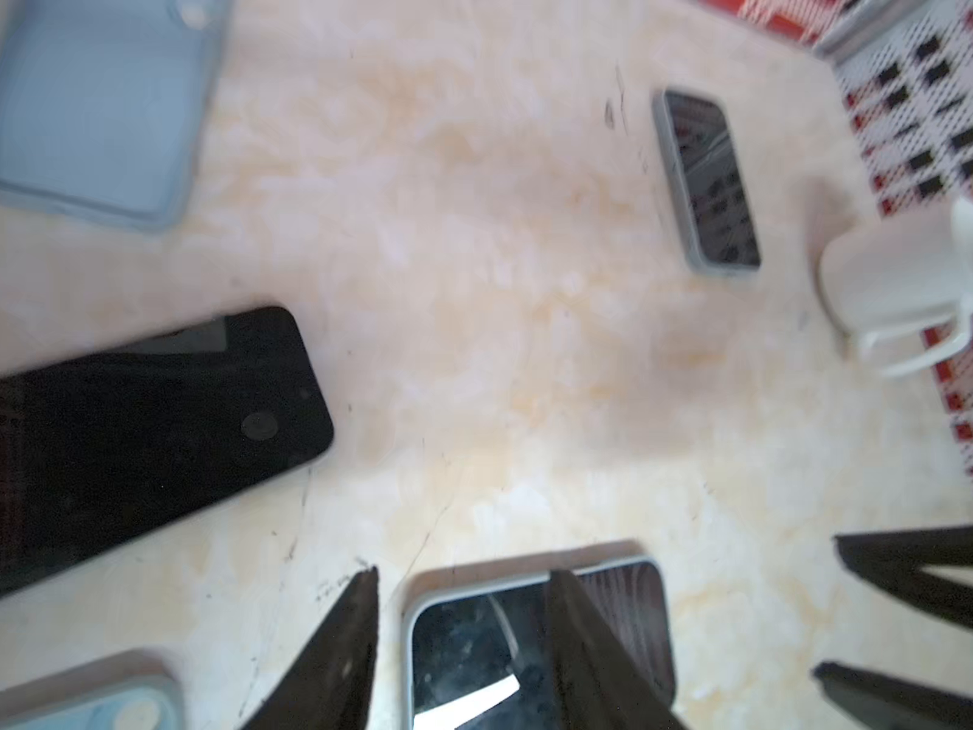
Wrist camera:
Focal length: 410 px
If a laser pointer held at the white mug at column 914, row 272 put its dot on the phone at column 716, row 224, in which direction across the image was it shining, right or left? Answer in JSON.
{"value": "left"}
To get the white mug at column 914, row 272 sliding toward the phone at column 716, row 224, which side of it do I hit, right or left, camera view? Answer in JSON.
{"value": "right"}
